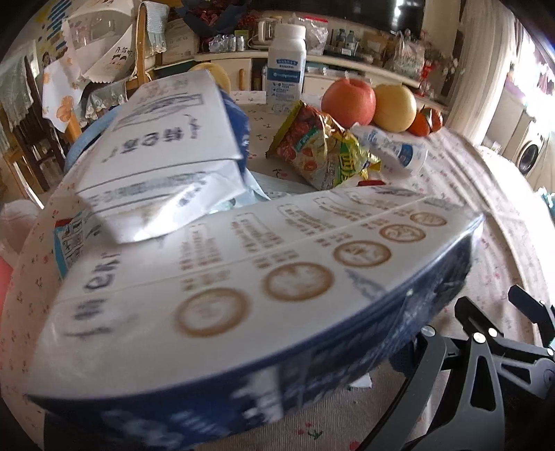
viewer distance to the spot at [289, 161]: 18 cm
measured depth of the spot at [307, 88]: 107 cm
depth to the spot at [215, 78]: 24 cm
distance camera to the spot at [349, 65]: 95 cm
farther of the spot at [415, 110] and the spot at [349, 71]: the spot at [349, 71]
